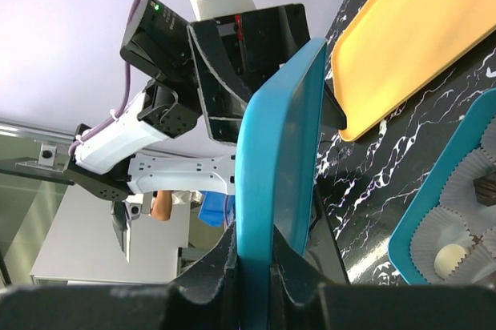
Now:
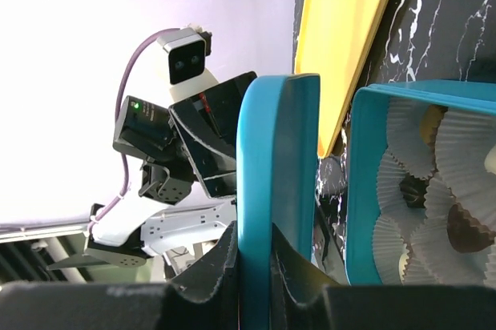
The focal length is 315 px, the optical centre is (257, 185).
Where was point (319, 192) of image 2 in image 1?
[320, 172]
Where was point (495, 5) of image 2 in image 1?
out of view
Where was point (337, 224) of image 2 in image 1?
[338, 206]
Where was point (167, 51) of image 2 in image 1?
out of view
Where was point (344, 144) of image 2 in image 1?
[381, 135]
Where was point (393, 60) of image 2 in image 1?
[489, 74]
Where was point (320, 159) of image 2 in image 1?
[334, 142]
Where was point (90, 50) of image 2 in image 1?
out of view
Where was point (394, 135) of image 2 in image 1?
[490, 141]
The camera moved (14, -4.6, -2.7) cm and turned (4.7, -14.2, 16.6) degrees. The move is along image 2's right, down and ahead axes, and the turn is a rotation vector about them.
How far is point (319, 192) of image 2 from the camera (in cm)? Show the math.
Same point in image 1: (320, 172)
Lens distortion: small
With the camera's turn undone = (320, 172) rotated by (-4.7, 14.2, -16.6) degrees = (403, 167)
Parallax in x = 403 − 319 = 84 px
Pixels from centre = 403 − 257 = 146 px
Depth = (focal length × move right − pixels from centre × move ahead) ÷ parallax = (315 × 14 − 146 × (-2.7)) ÷ 84 = (4410 − (-394.2)) ÷ 84 = 4804.2 ÷ 84 = 57.2 cm
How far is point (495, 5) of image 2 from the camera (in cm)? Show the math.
Same point in image 1: out of view, so can't triangulate
Depth by eye ≈ 17.9 cm
